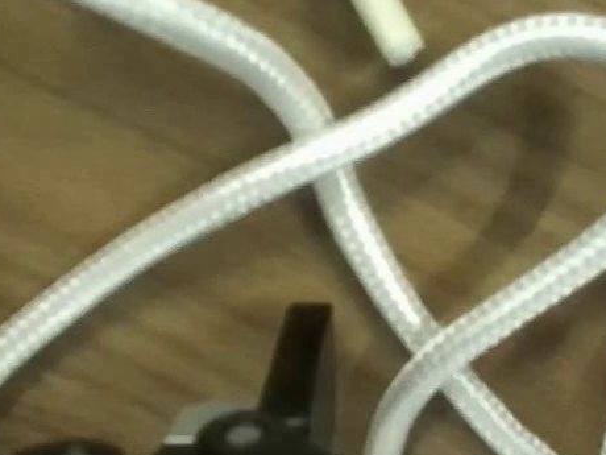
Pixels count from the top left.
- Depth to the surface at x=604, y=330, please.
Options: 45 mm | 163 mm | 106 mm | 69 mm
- 163 mm
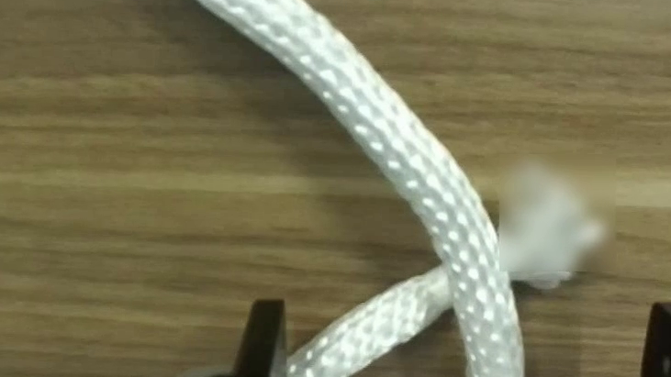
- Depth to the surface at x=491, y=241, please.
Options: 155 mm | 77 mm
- 155 mm
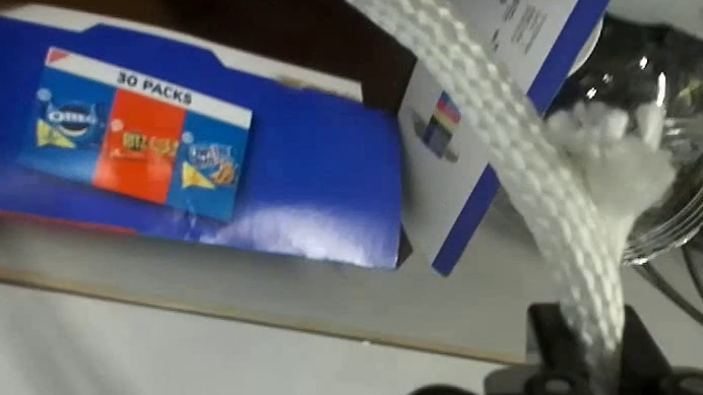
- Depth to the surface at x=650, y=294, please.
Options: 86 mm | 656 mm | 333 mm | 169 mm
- 656 mm
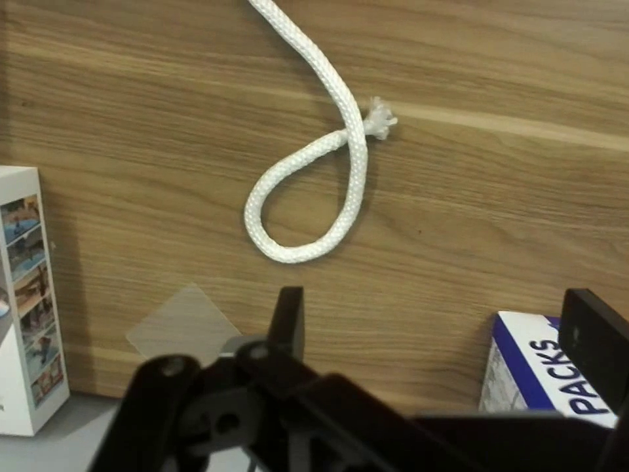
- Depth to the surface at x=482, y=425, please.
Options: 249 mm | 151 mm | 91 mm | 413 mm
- 91 mm
